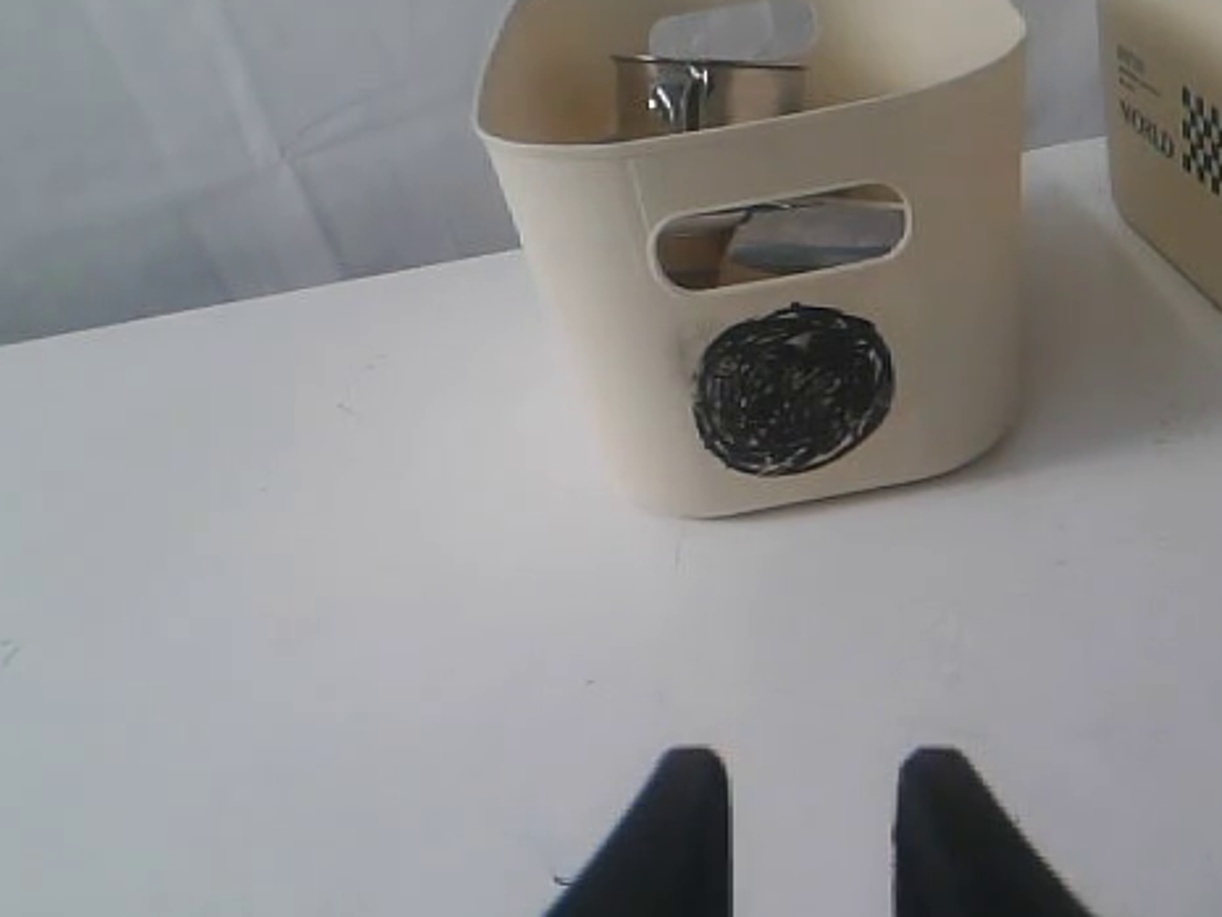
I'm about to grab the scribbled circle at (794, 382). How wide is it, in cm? Approximately 7.2 centimetres.
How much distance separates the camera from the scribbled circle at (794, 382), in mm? Approximately 455 millimetres.
